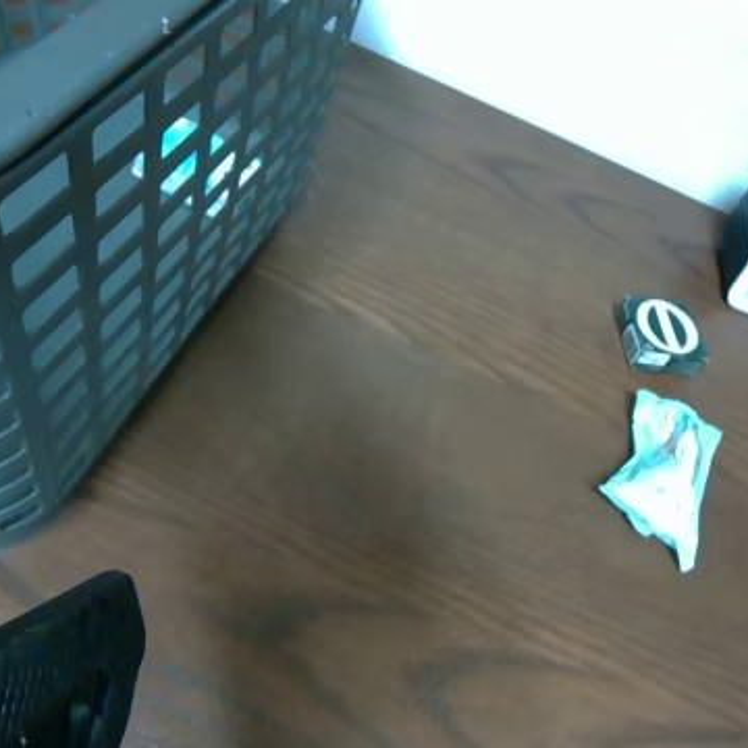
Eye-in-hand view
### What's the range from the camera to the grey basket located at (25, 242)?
7.1 in.

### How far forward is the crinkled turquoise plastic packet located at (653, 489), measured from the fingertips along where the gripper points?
11.6 in.

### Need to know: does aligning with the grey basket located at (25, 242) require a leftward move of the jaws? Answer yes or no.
Yes.

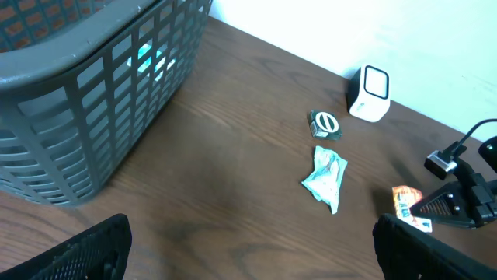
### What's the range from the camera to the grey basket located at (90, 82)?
7.0 in.

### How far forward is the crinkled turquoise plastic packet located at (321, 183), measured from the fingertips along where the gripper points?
11.6 in.

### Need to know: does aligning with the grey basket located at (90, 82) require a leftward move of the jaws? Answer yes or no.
Yes.

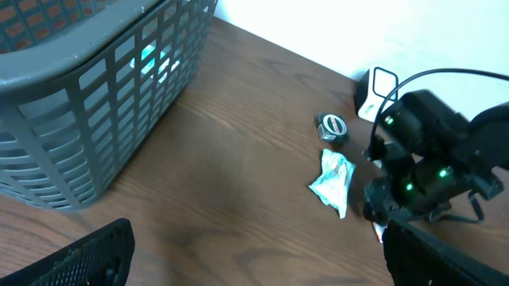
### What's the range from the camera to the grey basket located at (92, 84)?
7.1 in.

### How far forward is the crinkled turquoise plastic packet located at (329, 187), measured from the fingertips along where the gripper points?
11.6 in.

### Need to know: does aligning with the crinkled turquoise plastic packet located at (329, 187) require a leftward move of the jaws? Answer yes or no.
No.

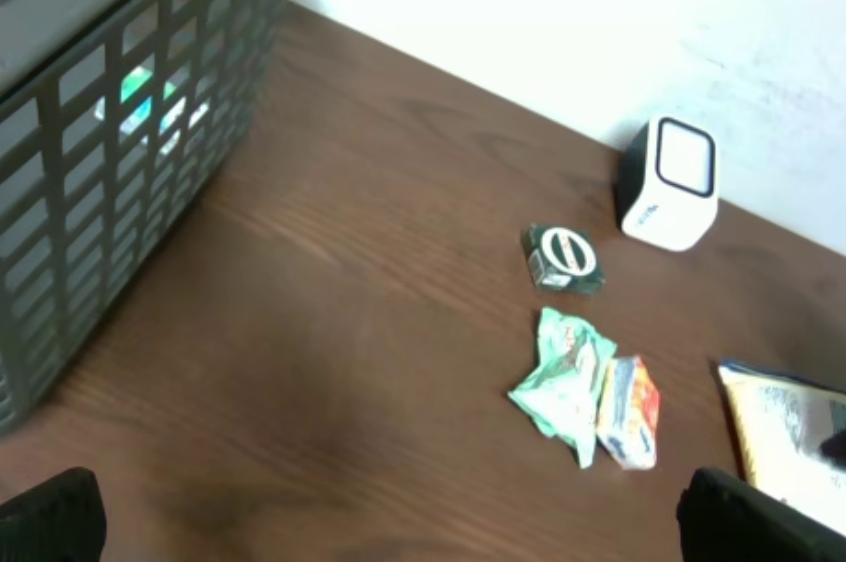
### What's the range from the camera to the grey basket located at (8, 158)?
7.1 in.

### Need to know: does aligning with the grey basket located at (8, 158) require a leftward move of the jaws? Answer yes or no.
Yes.

